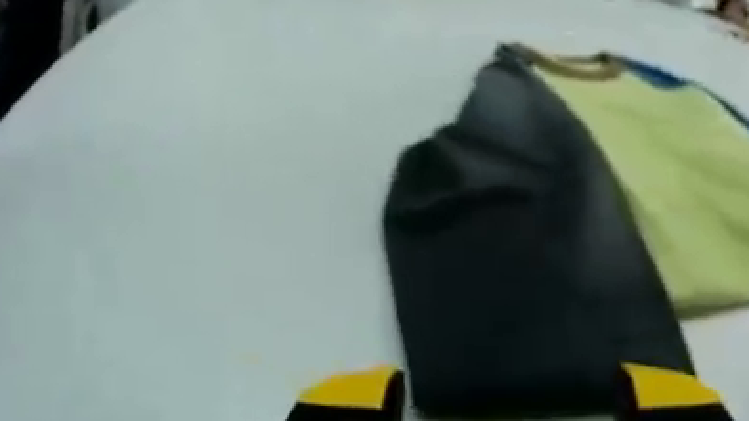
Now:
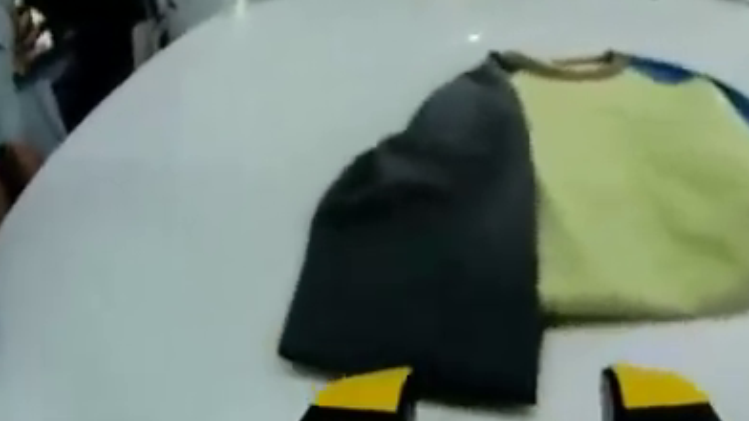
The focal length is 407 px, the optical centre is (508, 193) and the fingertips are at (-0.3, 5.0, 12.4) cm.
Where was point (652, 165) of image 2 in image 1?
[683, 165]
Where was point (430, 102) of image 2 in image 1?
[476, 93]
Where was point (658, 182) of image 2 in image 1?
[698, 182]
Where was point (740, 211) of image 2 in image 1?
out of view
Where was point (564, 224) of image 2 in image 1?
[654, 224]
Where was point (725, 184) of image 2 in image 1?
[744, 185]
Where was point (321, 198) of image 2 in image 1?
[386, 196]
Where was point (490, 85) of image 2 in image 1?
[525, 79]
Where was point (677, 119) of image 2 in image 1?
[681, 122]
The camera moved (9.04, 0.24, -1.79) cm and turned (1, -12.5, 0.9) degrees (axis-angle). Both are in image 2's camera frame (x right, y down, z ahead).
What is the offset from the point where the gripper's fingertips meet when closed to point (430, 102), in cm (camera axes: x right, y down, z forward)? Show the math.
In image 1: (476, 93)
Lens distortion: small
Corrected for the turn = (476, 93) rotated by (-1, 12.5, -0.9) degrees = (564, 100)
Shift in x = 564 - 430 = 134 px
Pixels from centre = 564 - 508 = 56 px
Depth = (focal length · move right - pixels from centre · move ahead) / shift = (407 · 9.04 - 56 · (-1.79)) / 134 = (3679.28 - (-100.24)) / 134 = 3779.52 / 134 = 28.2 cm
Right of the camera ≈ -5.6 cm
Down from the camera ≈ -6.5 cm
From the fingertips = (right, down, depth) - fingertips = (-5.6, -6.5, 28.2) - (-0.3, 5.0, 12.4) = (-5.3, -11.5, 15.8) cm
Between the fingers? no
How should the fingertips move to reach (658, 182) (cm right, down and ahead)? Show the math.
In image 1: (698, 182)
Lens distortion: too large to triangulate
Depth by eye ≈ 23.1 cm
Right of the camera ≈ 8.9 cm
Down from the camera ≈ -0.6 cm
From the fingertips = (right, down, depth) - fingertips = (8.9, -0.6, 23.1) - (-0.3, 5.0, 12.4) = (9.2, -5.6, 10.7) cm
Between the fingers? no
